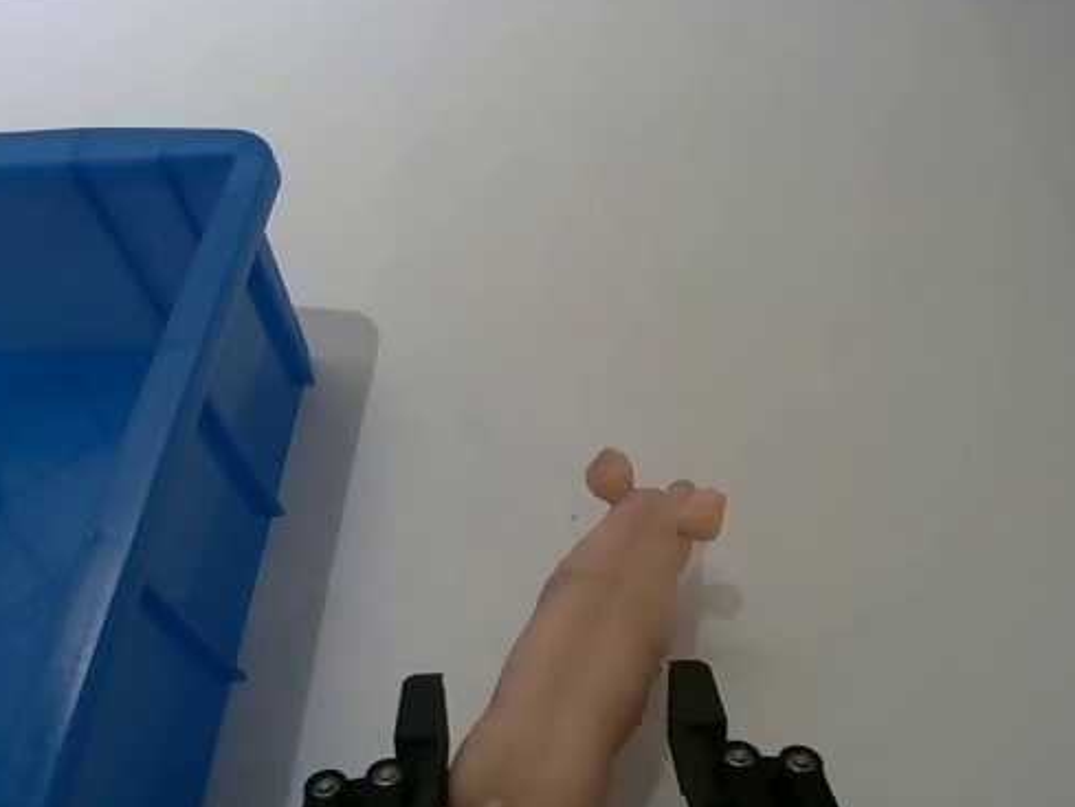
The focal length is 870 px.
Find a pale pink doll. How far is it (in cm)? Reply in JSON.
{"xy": [588, 647], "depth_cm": 17.0}
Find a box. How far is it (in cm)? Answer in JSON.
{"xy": [165, 502], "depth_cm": 16.8}
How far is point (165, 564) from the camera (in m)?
0.179
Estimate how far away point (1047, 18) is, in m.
0.357
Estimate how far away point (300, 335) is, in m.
0.258
